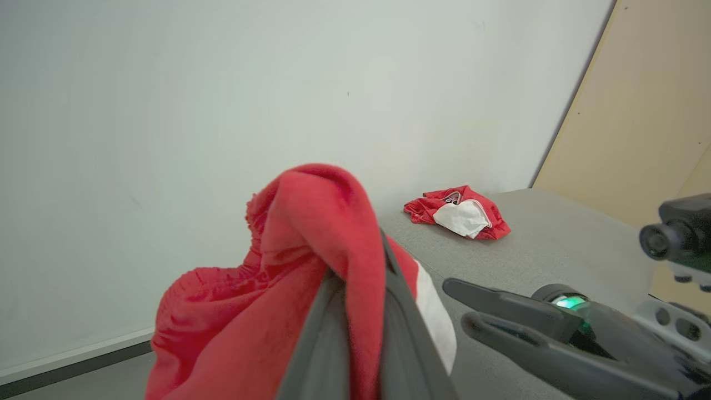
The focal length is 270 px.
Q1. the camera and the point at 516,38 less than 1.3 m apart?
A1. yes

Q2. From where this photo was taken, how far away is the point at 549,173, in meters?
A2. 1.511 m

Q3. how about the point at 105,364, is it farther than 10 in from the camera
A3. yes

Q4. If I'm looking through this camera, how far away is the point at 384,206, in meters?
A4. 0.874 m

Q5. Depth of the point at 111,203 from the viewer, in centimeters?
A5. 43.7 cm

